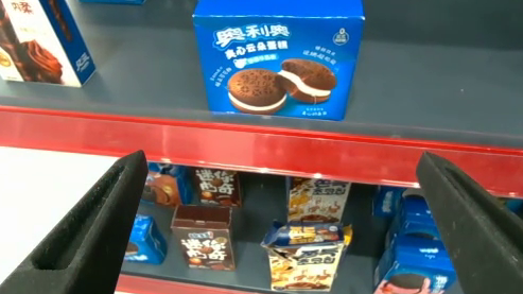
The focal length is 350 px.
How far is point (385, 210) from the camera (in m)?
0.660
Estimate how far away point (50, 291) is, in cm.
7.4
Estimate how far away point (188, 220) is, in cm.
55.0
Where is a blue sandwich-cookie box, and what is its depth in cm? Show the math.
Pixel: (278, 51)
Endpoints: (198, 54), (359, 54)
Apparent span = 359 - 198 = 161 px
True span ≈ 10.5 cm
Distance = focal length · true span / apparent span = 350 · 10.5 / 161 = 22.8 cm
